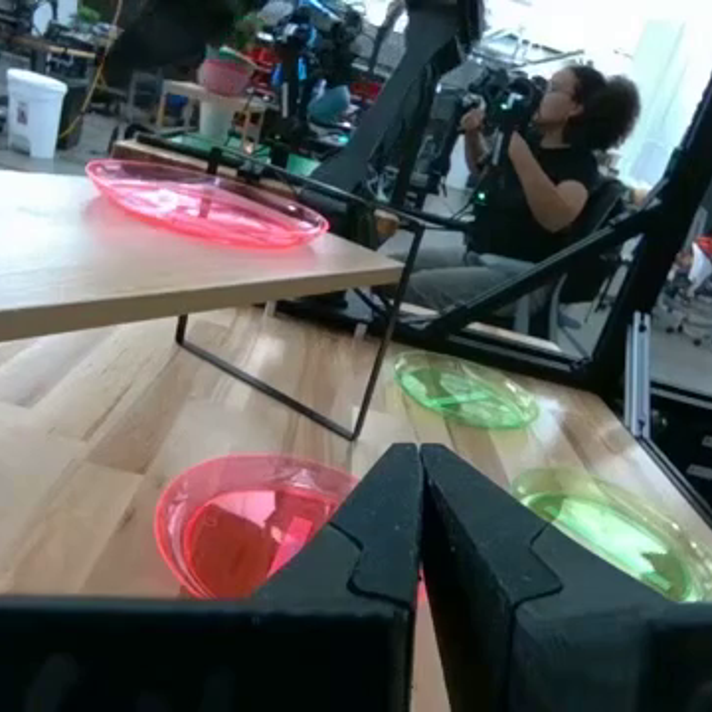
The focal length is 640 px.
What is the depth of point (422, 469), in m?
0.092
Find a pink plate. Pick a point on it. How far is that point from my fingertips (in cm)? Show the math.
Where the fingertips would meet: pixel (425, 472), depth: about 11.0 cm
Pink plate: pixel (246, 210), depth: about 45.5 cm
Ahead = object depth - fingertip depth = 45.5 - 11.0 = 34.5 cm
Right of the fingertips: about -9.5 cm
Down from the fingertips: about -12.6 cm
Distance = sqrt(ahead^2 + right^2 + down^2) = sqrt(34.5^2 + (-9.5)^2 + (-12.6)^2) = 37.9 cm
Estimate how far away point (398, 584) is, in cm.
6.0
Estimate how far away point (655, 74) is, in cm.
463.6
